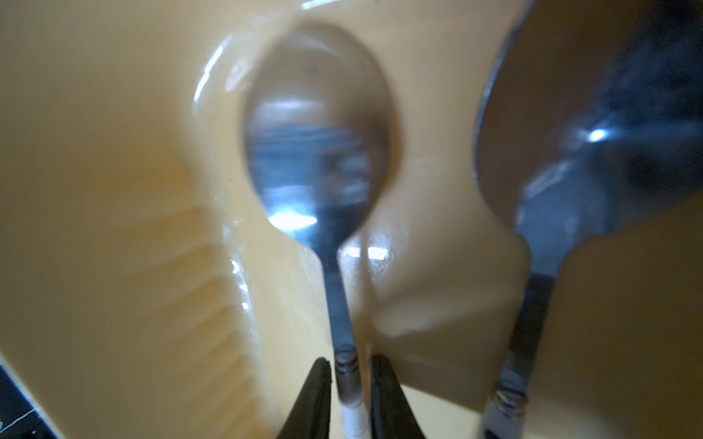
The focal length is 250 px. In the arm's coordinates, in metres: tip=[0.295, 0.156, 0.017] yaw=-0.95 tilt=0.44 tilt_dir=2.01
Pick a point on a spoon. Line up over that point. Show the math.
Spoon: at (318, 127)
Spot straight below the gripper: (349, 365)
Error right in the picture ≈ -0.011 m
Error up in the picture ≈ 0.081 m
Picture right, in the arm's axes = (cos(yaw), sin(yaw)) = (cos(-0.95), sin(-0.95)) = (0.582, -0.813)
Picture up, in the arm's axes = (-sin(yaw), cos(yaw)) = (0.813, 0.582)
Move = error right × picture right + error up × picture up = -0.011 × (0.582, -0.813) + 0.081 × (0.813, 0.582) = (0.059, 0.056) m
Target = tip + move = (0.295, 0.156) + (0.059, 0.056) = (0.354, 0.212) m
Length of the move = √(0.059² + 0.056²) = 0.081 m
Lined up before the move (within 0.02 m)? 0.081 ≥ 0.02, so no
